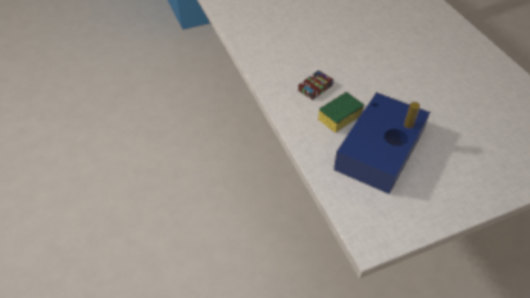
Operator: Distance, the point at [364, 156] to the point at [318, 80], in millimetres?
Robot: 298 mm.
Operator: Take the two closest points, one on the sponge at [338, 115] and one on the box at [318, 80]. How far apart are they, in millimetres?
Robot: 55 mm.
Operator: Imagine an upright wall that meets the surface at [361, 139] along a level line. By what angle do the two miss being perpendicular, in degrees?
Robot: 0 deg.
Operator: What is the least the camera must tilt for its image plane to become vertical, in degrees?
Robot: 48 deg.
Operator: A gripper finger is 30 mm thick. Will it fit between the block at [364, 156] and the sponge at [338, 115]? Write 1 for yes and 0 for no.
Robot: 0
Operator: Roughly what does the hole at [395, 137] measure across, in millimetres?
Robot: 51 mm.
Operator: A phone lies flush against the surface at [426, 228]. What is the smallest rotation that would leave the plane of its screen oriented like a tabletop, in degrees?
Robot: 0 deg.
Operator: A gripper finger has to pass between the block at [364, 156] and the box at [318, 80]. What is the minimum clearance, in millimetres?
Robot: 127 mm.
